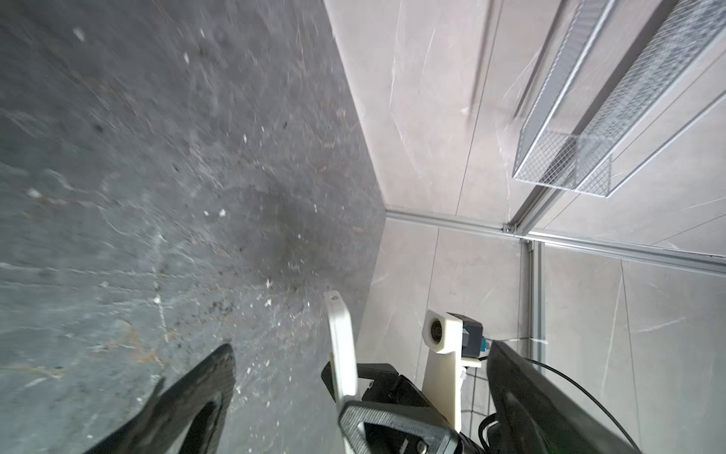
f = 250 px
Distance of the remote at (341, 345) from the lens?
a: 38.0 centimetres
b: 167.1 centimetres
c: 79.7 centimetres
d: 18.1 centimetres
d

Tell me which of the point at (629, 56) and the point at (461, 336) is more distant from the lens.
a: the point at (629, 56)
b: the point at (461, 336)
a

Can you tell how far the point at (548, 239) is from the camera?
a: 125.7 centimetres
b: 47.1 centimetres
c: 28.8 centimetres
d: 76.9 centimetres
d

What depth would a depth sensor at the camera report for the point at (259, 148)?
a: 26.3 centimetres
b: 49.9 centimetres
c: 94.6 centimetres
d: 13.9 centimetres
a

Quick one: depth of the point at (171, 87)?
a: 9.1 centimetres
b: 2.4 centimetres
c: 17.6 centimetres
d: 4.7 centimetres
c

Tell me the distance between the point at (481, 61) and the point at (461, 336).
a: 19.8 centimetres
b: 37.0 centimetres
b

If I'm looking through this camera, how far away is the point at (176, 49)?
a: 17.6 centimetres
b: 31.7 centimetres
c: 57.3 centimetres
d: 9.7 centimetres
a

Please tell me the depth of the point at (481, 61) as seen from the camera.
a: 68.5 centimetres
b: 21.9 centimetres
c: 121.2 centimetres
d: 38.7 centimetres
d

